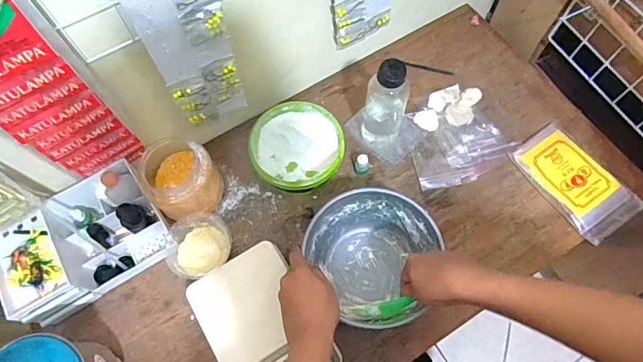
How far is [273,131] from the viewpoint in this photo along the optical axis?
0.744 m

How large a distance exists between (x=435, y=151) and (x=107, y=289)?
590 mm

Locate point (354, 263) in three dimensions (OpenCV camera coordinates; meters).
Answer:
(0.054, 0.134, 0.687)

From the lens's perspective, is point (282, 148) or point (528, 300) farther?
point (282, 148)

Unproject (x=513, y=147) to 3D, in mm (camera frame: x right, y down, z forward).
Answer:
(335, -58, 745)

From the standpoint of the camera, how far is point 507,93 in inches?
31.16

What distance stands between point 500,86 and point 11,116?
0.763 metres

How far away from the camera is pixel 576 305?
0.367 metres

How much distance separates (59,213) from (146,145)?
0.161 metres

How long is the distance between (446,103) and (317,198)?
29.7 cm

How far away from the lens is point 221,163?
0.749 m

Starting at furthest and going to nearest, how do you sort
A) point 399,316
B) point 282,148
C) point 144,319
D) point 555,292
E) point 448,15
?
point 448,15 > point 282,148 > point 144,319 > point 399,316 > point 555,292

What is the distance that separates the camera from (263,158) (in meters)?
0.747

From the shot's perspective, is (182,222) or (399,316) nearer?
(399,316)

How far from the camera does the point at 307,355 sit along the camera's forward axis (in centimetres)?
46.7

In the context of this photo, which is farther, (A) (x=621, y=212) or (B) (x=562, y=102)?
(B) (x=562, y=102)

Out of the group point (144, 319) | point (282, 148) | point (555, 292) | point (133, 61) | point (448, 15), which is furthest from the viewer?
point (448, 15)

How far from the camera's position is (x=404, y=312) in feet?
1.958

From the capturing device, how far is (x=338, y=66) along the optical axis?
2.645 feet

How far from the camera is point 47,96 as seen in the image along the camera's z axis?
0.450m

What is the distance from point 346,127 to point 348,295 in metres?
0.295

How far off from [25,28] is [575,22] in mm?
840

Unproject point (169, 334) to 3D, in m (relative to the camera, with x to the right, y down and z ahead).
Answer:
(-0.234, 0.236, 0.648)
